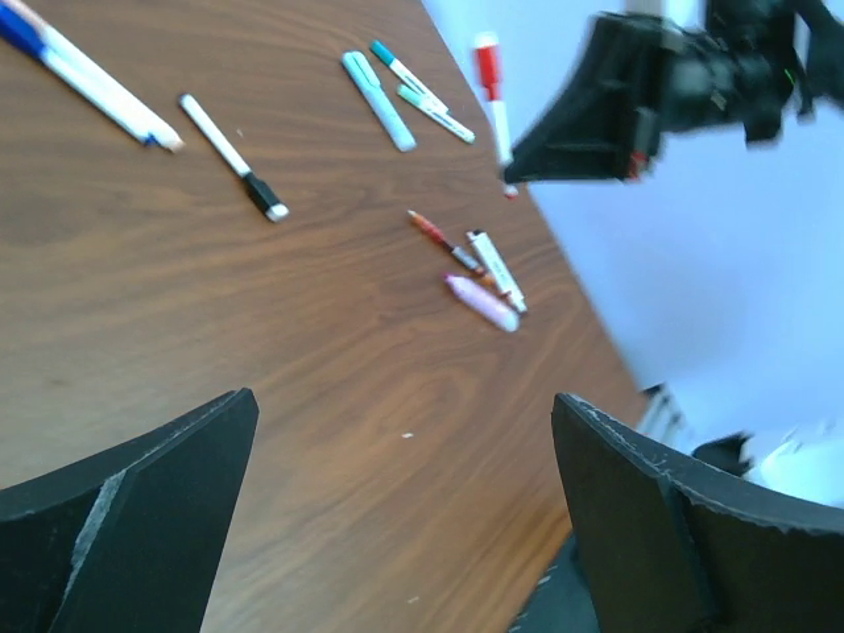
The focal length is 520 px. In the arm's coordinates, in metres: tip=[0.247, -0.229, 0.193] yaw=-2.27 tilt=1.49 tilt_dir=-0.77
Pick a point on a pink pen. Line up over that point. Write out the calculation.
Pink pen: pixel (467, 290)
Where the gripper would land: (181, 526)
Error right in the image ≈ 0.204 m
Error up in the image ≈ 0.253 m
Image right, in the arm's axes = (cos(yaw), sin(yaw)) = (cos(-2.27), sin(-2.27)) = (-0.644, -0.765)
Image up, in the arm's axes = (-sin(yaw), cos(yaw)) = (0.765, -0.644)
Move = error right × image right + error up × image up = 0.204 × (-0.644, -0.765) + 0.253 × (0.765, -0.644) = (0.062, -0.319) m
Goal = tip + move = (0.247, -0.229) + (0.062, -0.319) = (0.309, -0.548) m
Length of the move = √(0.062² + (-0.319)²) = 0.325 m
Lined up to begin with (within 0.02 m)? 0.325 ≥ 0.02, so no
